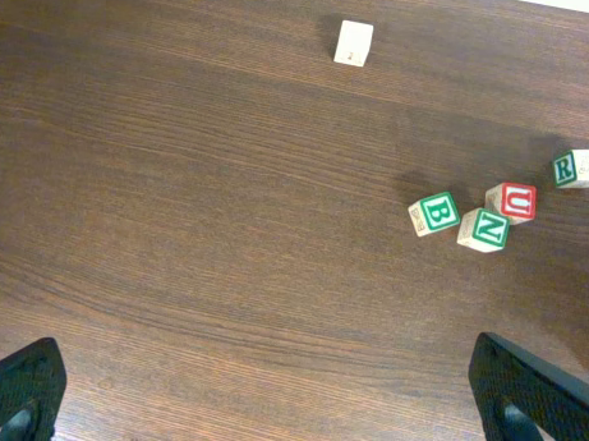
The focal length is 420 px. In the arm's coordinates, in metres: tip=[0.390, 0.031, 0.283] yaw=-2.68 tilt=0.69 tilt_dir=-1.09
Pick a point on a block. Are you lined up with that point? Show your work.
Block: at (583, 165)
Where the gripper would land if lowered straight down: (272, 323)
Error right in the image ≈ 0.282 m
Error up in the image ≈ 0.143 m
Image right, in the arm's axes = (cos(yaw), sin(yaw)) = (cos(-2.68), sin(-2.68)) = (-0.895, -0.445)
Image up, in the arm's axes = (-sin(yaw), cos(yaw)) = (0.445, -0.895)
Move = error right × image right + error up × image up = 0.282 × (-0.895, -0.445) + 0.143 × (0.445, -0.895) = (-0.189, -0.253) m
Target = tip + move = (0.390, 0.031) + (-0.189, -0.253) = (0.201, -0.222) m
Length of the move = √((-0.189)² + (-0.253)²) = 0.316 m
Lined up (within 0.02 m)? 0.316 ≥ 0.02, so no
